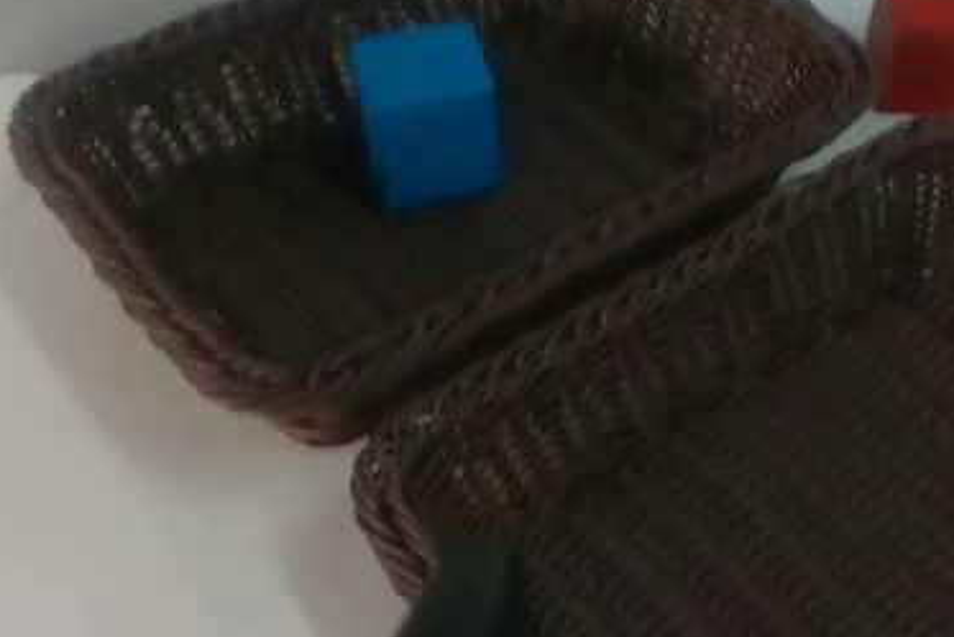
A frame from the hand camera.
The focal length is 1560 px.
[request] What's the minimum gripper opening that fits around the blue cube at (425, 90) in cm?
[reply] 4.9 cm
